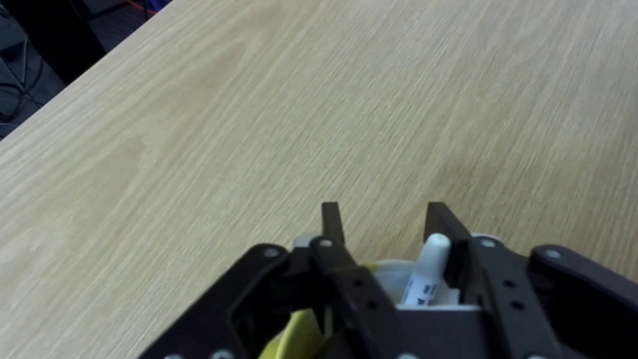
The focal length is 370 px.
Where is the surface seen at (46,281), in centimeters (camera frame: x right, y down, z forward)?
(-17.4, 6.4, 23.3)

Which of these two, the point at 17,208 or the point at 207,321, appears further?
the point at 17,208

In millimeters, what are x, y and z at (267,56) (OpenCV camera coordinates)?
(-46, -110, 322)

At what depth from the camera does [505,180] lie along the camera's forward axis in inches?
11.09

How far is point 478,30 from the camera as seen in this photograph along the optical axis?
349 millimetres

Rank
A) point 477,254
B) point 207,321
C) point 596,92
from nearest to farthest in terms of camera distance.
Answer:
point 207,321 < point 477,254 < point 596,92

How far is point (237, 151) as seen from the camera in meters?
0.28

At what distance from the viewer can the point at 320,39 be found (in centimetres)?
33.4

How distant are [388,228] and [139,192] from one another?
0.18 m

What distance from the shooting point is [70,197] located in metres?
0.26

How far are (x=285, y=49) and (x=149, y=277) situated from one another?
8.55 inches

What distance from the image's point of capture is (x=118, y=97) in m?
0.30

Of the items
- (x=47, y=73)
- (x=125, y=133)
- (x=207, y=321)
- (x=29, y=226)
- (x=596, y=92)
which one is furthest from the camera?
(x=47, y=73)

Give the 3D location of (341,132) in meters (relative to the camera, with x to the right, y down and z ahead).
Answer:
(0.017, -0.039, 0.292)

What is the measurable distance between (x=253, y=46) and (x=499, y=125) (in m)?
0.22

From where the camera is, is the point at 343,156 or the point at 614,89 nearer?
the point at 343,156

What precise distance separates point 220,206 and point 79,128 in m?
0.13

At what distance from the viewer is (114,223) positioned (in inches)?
9.91

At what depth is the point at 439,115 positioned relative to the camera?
0.998ft

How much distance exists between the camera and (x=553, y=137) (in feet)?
0.99

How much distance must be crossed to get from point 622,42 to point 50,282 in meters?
0.52

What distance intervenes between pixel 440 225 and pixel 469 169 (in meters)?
0.15

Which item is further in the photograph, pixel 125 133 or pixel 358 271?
pixel 125 133
